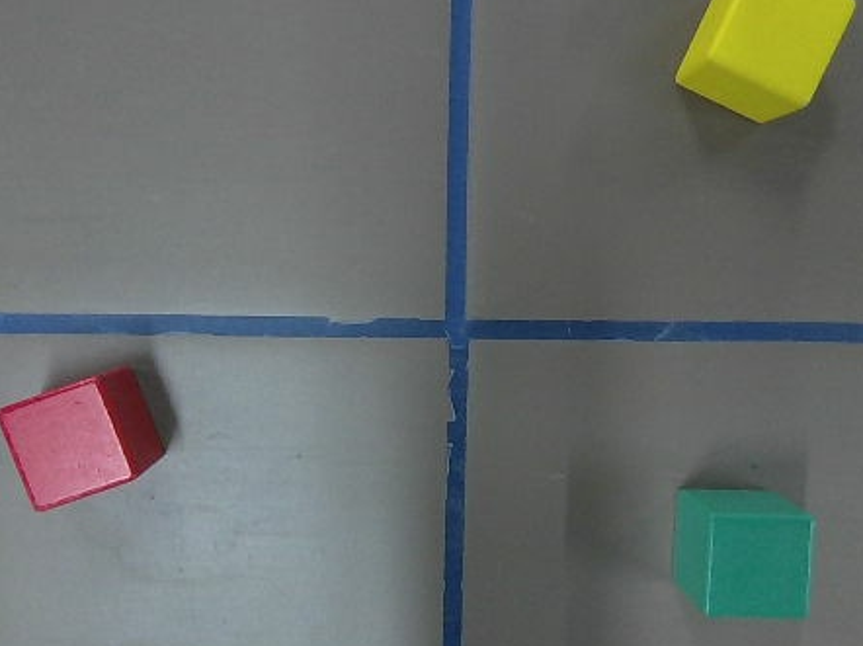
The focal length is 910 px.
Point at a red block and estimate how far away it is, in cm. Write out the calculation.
Location: (84, 438)
Edges: (15, 462), (150, 415)
Size in pixels = sqrt((150 - 15)^2 + (462 - 415)^2) = 143 px
True size: about 6.4 cm
Distance from the camera = focal length * true size / size in pixels = 910 * 6.4 / 143 = 40.7 cm
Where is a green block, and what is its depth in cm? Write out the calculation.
Location: (740, 541)
Edges: (674, 551), (810, 556)
Size in pixels = sqrt((810 - 674)^2 + (556 - 551)^2) = 136 px
True size: about 6.4 cm
Distance from the camera = focal length * true size / size in pixels = 910 * 6.4 / 136 = 42.8 cm
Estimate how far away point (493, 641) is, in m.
0.47
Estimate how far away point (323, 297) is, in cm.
44.5
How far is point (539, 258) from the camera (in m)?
0.45
